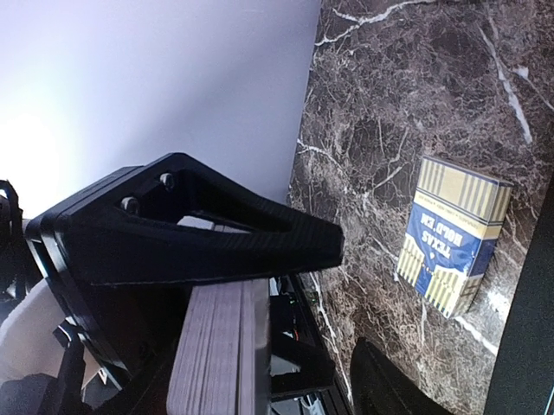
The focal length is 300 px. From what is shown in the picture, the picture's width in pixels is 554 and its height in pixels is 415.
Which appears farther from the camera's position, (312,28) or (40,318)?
(312,28)

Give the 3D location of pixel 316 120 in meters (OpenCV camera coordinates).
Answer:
(0.068, -0.126, 0.411)

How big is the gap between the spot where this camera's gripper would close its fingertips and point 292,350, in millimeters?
15

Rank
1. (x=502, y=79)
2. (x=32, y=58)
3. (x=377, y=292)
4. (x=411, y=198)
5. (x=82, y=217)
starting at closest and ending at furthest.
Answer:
(x=82, y=217), (x=502, y=79), (x=411, y=198), (x=377, y=292), (x=32, y=58)

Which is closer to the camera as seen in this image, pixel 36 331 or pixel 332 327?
pixel 36 331

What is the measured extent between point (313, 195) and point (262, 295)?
0.35 meters

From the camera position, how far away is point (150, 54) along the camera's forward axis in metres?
0.40

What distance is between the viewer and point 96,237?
7.1 cm

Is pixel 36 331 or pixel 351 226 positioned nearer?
pixel 36 331

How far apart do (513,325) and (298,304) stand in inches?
13.53

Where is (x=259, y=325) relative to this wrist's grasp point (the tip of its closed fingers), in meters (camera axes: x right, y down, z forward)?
(-0.003, -0.025, -0.028)

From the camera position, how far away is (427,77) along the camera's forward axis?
0.20 metres

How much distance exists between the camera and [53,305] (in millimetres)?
90

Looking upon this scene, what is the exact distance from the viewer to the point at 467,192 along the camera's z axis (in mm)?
145

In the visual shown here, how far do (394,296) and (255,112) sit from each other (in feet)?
1.21

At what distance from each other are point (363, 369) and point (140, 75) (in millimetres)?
487

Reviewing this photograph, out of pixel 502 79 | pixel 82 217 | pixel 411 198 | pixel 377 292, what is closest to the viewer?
pixel 82 217

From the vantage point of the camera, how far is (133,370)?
0.10 m

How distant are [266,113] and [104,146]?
0.29 m

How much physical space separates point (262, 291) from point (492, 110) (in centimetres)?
17.4

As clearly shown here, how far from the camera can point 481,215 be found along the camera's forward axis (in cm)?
13.5

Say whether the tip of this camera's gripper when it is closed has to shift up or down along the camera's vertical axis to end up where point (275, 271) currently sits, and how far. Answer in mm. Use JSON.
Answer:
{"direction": "up", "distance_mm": 35}

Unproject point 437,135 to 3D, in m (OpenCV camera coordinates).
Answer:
(0.124, -0.054, 0.190)

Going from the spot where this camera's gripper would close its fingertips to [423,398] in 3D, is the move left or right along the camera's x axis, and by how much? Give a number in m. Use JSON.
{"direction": "right", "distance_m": 0.037}

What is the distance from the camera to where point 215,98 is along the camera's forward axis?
0.46 metres

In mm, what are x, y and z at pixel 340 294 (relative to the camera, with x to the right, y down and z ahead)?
(85, 102, 335)

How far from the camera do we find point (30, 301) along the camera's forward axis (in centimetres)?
8.0
